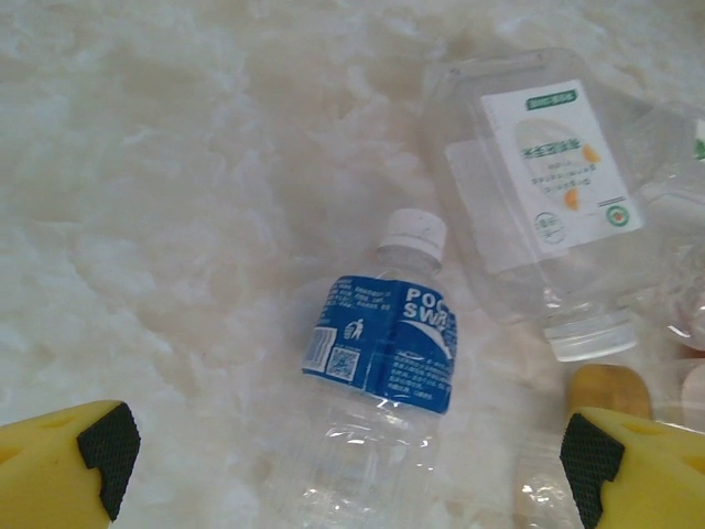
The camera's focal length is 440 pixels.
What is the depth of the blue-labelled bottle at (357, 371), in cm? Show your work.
True span ≈ 6.2 cm
Edges: (304, 359), (450, 392)
Span in the image = √((450 - 304)² + (392 - 359)²) = 150 px
Depth = focal length × true span / span in the image = 440 × 6.2 / 150 = 18.2 cm
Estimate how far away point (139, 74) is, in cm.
25.1
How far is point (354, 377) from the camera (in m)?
0.168
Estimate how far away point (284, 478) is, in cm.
20.8
